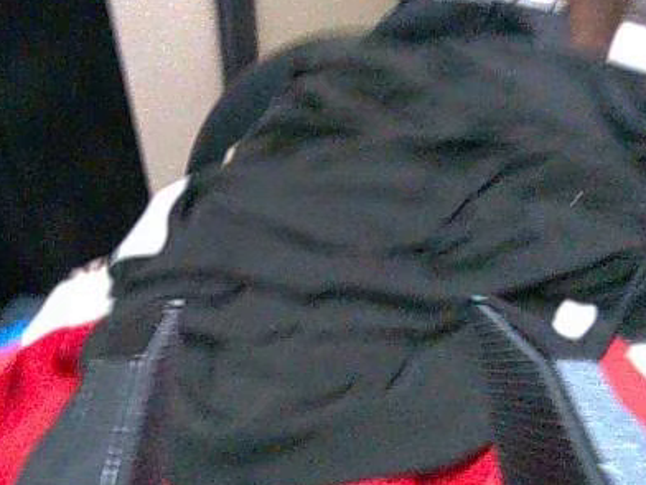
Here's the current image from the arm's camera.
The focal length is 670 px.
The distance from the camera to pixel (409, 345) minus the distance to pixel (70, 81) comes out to -5 inches.
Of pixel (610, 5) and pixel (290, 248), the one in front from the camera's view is pixel (290, 248).
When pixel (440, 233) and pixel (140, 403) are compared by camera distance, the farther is pixel (440, 233).
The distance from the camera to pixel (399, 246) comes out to 11 inches.
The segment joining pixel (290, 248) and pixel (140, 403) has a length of 8 inches.
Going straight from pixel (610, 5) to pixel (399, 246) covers 26 inches.
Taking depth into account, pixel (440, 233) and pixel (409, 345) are 2 inches apart.
